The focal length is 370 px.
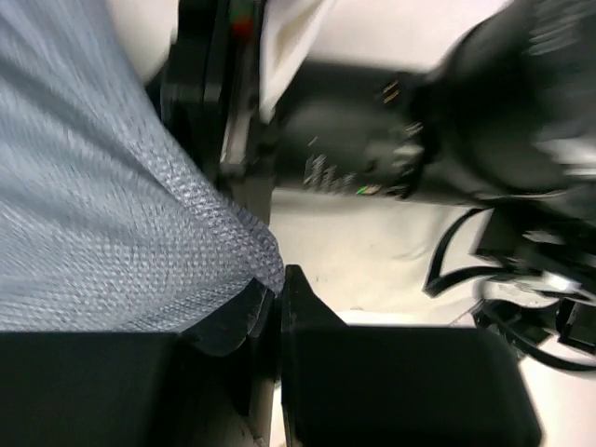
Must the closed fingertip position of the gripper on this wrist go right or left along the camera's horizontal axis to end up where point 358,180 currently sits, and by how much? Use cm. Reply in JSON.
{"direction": "right", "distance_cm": 3.1}

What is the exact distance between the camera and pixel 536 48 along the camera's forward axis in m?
0.089

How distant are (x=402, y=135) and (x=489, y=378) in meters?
0.113

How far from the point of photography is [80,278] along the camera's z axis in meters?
0.159

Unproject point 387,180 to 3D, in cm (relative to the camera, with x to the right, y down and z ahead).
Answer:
(3.7, -1.8, 14.1)

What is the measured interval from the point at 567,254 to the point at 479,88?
8.2 cm

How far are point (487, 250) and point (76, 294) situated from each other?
18.8 cm

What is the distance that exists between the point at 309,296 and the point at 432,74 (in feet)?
0.308

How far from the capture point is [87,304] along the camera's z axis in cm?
15.9

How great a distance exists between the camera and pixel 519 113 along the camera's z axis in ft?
0.324

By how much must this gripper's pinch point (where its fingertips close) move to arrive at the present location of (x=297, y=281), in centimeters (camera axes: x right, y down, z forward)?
(0.7, 0.1, -3.0)

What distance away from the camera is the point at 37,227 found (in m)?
0.161

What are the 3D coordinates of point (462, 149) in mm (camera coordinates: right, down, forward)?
(56, -26, 121)

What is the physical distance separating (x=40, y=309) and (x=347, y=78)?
0.162 metres

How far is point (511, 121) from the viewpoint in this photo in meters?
0.102

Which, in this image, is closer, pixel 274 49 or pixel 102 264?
pixel 274 49

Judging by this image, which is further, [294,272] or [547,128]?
[294,272]

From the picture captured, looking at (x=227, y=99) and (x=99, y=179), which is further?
(x=99, y=179)

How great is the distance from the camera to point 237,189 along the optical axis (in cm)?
12.9

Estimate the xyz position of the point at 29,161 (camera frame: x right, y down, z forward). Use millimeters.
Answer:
(-114, -28, 158)

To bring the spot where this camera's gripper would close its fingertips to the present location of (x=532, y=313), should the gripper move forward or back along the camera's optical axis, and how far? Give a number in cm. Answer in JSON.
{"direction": "forward", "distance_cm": 35.4}

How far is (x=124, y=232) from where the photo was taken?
0.156 m

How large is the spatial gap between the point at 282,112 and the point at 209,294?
0.264 ft

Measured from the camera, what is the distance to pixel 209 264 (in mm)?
152

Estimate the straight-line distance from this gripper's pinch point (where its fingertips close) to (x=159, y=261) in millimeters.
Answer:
51
